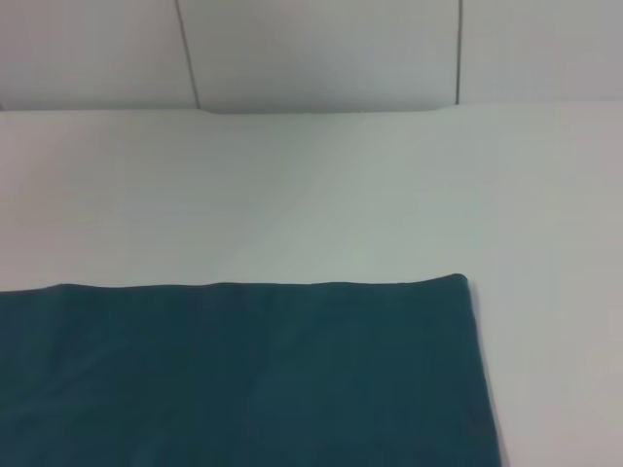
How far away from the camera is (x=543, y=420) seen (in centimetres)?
36.1

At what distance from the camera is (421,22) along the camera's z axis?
0.725 m

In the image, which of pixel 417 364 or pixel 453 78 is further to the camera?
pixel 453 78

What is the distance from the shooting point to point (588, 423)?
35.6cm

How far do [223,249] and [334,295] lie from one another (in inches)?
5.40

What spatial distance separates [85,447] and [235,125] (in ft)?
1.758

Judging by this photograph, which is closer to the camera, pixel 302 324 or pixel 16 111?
pixel 302 324

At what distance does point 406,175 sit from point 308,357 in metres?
0.294

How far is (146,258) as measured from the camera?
1.878ft

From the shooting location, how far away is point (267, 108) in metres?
0.839

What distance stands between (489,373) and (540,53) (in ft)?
1.566

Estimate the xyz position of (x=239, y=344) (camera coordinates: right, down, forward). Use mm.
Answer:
(-59, 83, 448)

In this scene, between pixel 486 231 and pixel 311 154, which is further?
pixel 311 154

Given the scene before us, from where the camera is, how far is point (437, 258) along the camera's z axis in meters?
0.518

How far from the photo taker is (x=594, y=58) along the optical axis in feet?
2.353

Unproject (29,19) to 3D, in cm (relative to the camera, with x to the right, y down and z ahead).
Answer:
(-41.0, -30.8, 84.8)

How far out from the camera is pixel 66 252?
0.601 metres

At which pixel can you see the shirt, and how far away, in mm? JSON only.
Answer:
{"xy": [242, 379], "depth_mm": 415}
